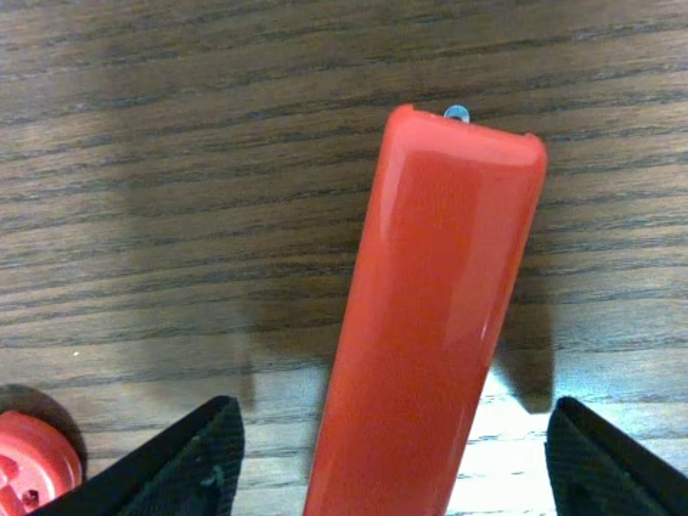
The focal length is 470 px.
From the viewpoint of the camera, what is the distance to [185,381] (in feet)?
0.35

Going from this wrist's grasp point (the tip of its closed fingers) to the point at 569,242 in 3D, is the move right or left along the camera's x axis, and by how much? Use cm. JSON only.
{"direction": "right", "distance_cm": 3.5}

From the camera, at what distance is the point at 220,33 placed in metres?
0.09

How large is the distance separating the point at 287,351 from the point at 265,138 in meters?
0.04

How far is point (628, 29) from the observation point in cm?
7.5

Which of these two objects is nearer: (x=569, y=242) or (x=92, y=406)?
(x=569, y=242)

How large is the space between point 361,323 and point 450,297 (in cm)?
1.2

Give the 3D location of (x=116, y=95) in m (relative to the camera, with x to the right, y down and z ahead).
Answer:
(-0.042, -0.030, 0.090)

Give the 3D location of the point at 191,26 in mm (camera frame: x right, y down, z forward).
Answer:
(-27, -41, 85)

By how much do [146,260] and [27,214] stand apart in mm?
25

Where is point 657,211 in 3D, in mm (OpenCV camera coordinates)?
(60, -9, 83)

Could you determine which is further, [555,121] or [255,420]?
[255,420]

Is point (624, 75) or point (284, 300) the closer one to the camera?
point (624, 75)

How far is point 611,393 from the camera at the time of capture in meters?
0.09

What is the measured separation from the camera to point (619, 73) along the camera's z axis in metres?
0.08

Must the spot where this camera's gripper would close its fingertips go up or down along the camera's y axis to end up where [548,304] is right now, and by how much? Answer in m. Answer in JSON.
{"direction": "up", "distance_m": 0.025}

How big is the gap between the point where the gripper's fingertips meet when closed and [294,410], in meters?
0.02

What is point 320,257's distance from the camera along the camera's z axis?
3.69 inches

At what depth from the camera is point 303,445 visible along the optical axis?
0.11 m

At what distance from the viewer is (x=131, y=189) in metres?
0.10

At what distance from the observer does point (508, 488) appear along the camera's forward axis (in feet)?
0.34

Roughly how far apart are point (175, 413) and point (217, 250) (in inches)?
1.60

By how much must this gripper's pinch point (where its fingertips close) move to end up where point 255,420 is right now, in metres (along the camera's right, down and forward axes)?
(-0.028, 0.003, 0.012)

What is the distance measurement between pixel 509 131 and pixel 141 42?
0.07 meters
